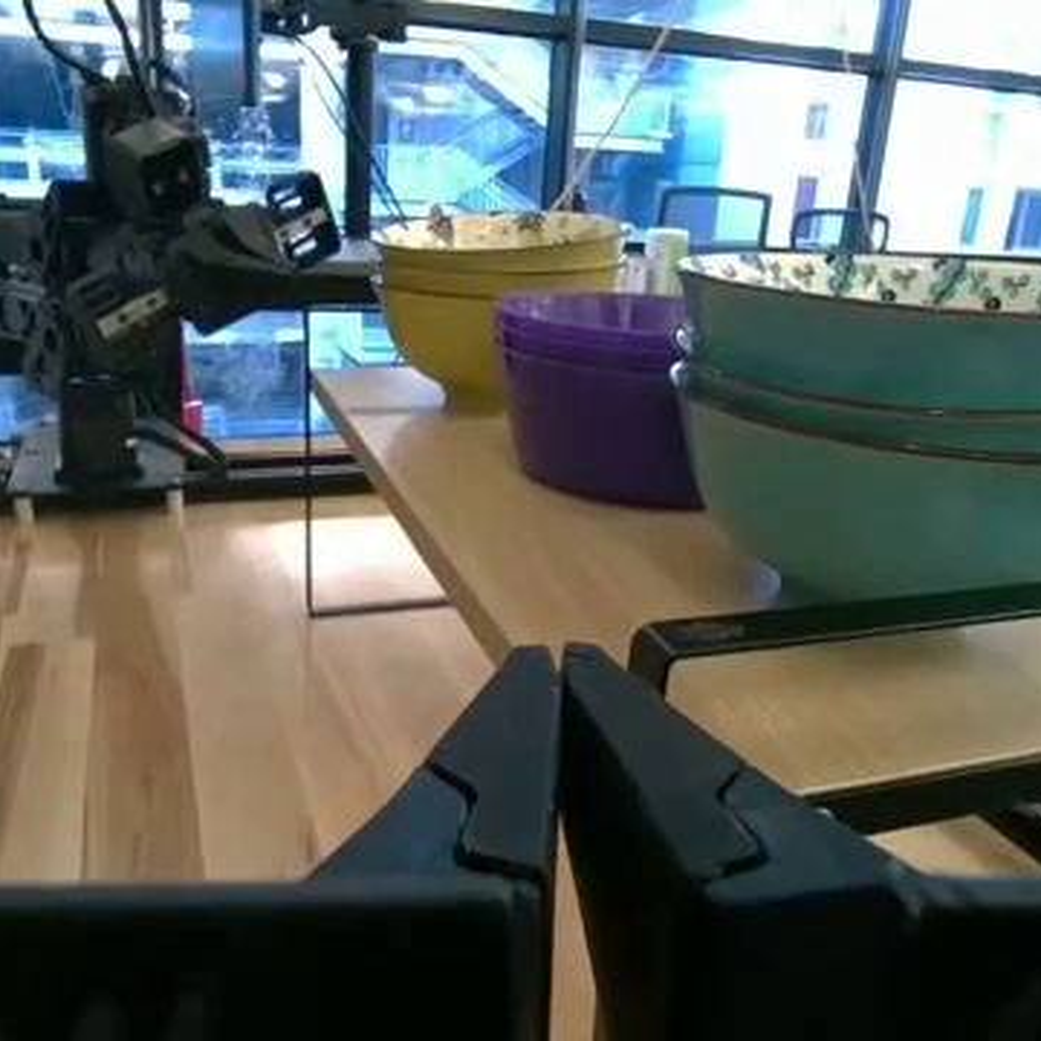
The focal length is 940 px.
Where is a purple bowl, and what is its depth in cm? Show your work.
Pixel: (594, 417)
Edges: (588, 495), (609, 372)
Span in the image = √((609 - 588)² + (495 - 372)²) = 125 px
Physical span ≈ 4.5 cm
Depth = focal length · physical span / span in the image = 940 · 4.5 / 125 = 33.8 cm
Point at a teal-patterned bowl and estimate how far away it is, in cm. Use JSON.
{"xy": [866, 328], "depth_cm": 18.0}
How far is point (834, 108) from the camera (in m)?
3.817
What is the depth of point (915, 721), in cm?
18.8
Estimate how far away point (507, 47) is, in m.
3.473
